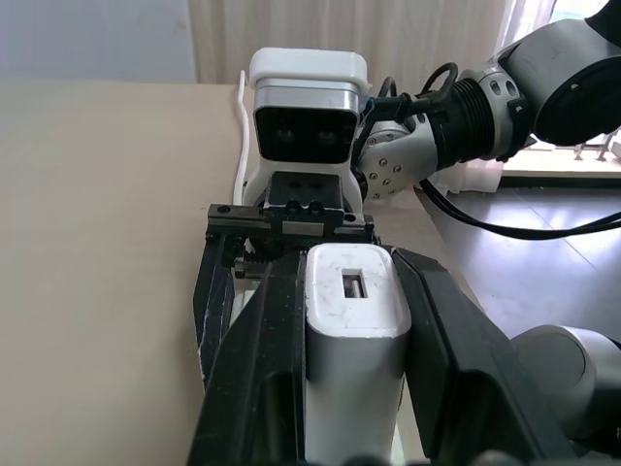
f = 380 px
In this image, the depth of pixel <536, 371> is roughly 0.319 m.
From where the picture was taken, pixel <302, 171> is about 0.184 m away.
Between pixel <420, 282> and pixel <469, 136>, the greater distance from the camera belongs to pixel <469, 136>.
